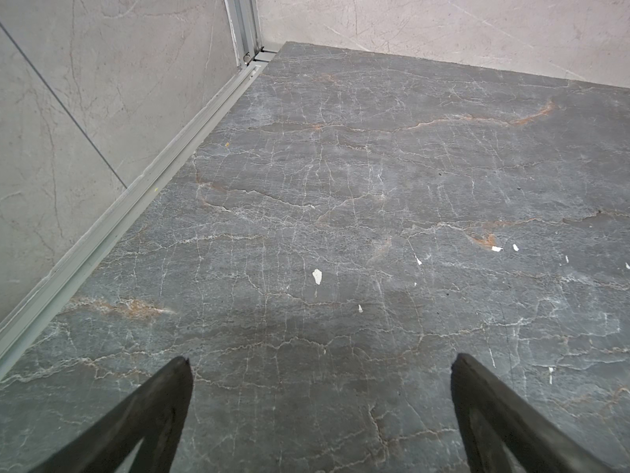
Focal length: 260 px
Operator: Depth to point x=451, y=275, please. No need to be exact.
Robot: I'd estimate 0.18 m.
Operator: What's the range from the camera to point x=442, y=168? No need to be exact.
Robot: Depth: 0.23 m.
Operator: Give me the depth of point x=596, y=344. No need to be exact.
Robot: Close to 0.15 m.
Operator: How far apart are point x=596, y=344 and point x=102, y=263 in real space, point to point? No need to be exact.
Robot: I'd say 0.32 m.
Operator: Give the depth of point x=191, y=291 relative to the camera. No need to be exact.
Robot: Maybe 0.18 m.
